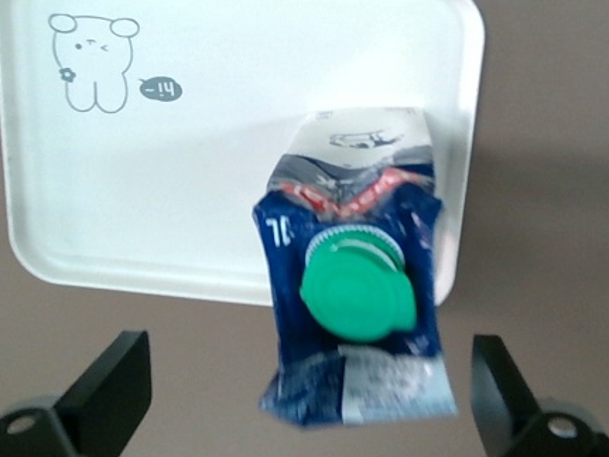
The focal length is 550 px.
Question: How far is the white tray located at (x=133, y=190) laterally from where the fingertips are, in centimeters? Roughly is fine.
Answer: 14 centimeters left

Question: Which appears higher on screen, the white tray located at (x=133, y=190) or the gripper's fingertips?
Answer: the white tray located at (x=133, y=190)

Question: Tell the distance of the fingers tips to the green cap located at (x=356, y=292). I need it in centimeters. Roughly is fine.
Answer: 2 centimeters

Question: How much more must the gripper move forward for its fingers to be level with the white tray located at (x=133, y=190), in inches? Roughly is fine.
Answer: 9 inches

